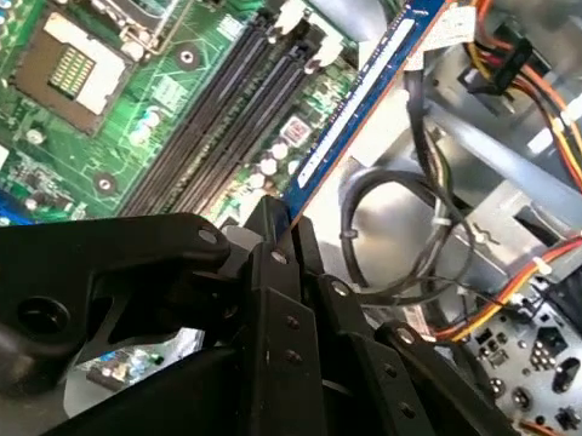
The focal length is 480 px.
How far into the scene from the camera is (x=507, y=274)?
0.221 metres

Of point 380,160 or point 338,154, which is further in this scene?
point 380,160

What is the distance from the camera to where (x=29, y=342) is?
6.1cm

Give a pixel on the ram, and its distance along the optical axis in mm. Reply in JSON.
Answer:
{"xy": [364, 92], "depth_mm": 149}

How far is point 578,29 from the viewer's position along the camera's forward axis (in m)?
0.176

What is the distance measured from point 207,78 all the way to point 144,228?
0.135m

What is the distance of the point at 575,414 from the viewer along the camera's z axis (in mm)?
227

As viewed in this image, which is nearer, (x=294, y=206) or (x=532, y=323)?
(x=294, y=206)

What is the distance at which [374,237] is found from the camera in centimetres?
27.4

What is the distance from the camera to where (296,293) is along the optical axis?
109 millimetres

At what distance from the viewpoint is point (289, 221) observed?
5.89 inches

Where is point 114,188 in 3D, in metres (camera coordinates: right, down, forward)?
(-0.089, -0.015, 0.237)

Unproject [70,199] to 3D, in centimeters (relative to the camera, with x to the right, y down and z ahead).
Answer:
(-11.2, -1.0, 23.8)

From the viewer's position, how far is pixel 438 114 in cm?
20.1

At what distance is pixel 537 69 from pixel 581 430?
166mm

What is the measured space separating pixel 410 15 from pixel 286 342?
0.110 metres

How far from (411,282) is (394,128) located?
7.7cm

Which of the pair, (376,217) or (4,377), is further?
(376,217)
